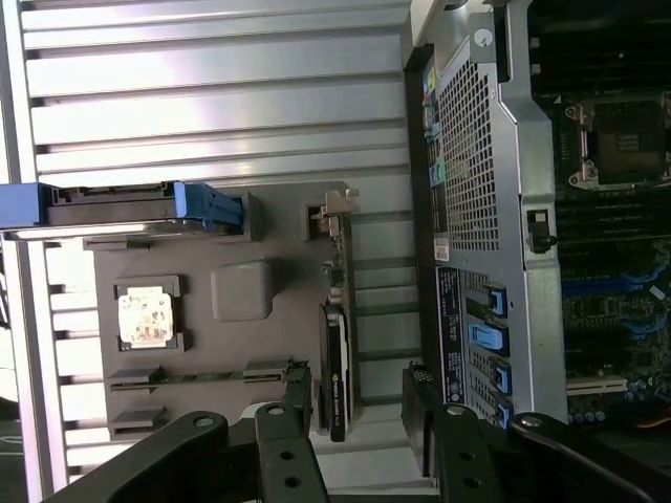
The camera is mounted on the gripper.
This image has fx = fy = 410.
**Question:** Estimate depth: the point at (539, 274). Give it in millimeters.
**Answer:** About 188 mm from the camera.

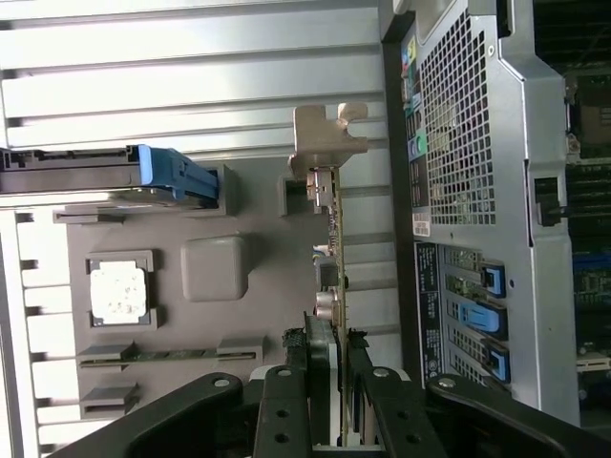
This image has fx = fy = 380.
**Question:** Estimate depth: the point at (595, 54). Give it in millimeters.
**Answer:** About 296 mm from the camera.

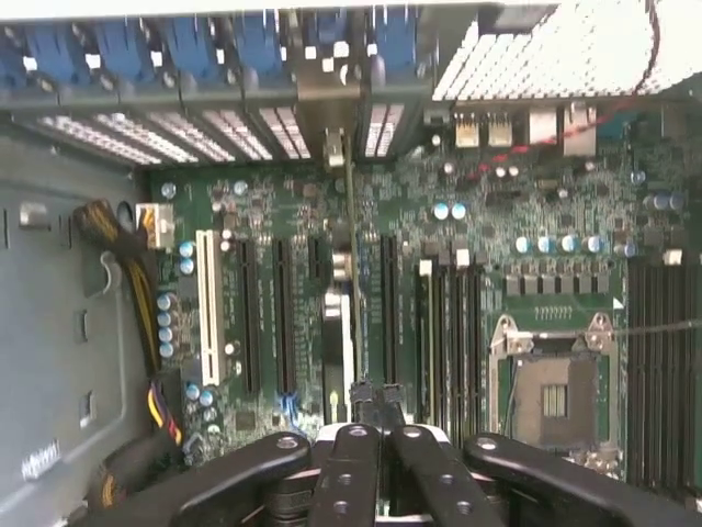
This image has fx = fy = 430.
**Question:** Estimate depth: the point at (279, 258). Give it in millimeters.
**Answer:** About 248 mm from the camera.

